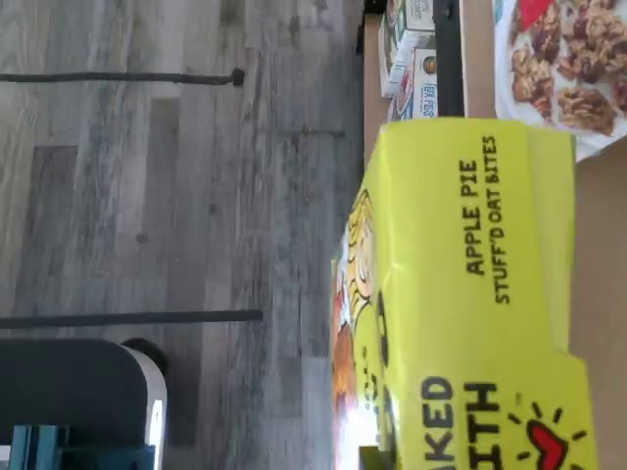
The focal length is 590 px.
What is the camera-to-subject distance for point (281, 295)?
1.04m

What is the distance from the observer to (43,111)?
1.13m

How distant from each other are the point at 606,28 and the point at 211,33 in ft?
3.44

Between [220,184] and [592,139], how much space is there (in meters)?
0.86

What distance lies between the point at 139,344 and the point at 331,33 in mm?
711

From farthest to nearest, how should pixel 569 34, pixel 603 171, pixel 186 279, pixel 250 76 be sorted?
pixel 250 76
pixel 186 279
pixel 603 171
pixel 569 34

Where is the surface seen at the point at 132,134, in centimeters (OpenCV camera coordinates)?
(-35.6, -20.9, 111.8)

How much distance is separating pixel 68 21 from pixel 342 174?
633mm

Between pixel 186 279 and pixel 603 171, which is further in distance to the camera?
pixel 186 279

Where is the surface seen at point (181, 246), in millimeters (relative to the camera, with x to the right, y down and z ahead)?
(-251, 1, 1058)

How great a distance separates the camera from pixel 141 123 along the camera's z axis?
3.688 ft

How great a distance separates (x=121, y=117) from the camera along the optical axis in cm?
112.7

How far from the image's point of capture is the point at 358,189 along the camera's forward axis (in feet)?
3.60

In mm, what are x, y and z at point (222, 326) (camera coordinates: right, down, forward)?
(-171, 140, 1020)

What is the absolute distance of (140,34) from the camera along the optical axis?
117.8 cm

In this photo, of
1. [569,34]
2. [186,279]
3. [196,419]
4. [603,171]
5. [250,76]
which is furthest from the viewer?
[250,76]

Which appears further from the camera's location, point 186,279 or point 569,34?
point 186,279

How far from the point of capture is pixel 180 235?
3.492 ft

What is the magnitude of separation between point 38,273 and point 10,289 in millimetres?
53

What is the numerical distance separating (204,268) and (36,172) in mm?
363

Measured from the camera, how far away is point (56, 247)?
1.05 m

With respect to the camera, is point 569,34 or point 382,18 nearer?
point 569,34

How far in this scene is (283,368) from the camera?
39.47 inches
